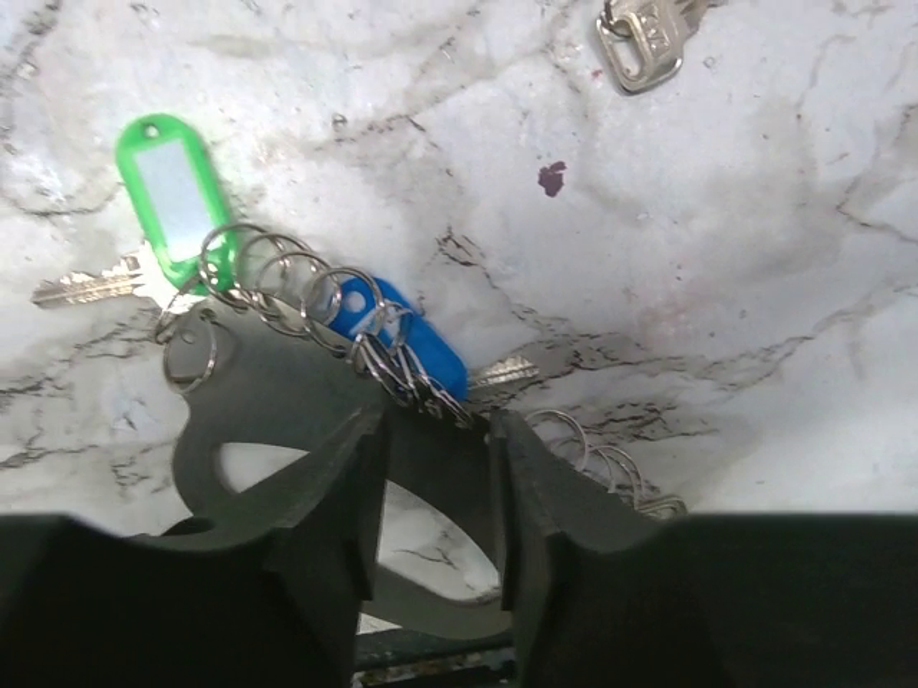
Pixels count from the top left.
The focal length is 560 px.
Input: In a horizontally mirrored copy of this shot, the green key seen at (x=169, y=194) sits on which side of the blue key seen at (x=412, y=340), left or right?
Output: right
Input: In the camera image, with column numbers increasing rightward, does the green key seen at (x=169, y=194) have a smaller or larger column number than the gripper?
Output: smaller
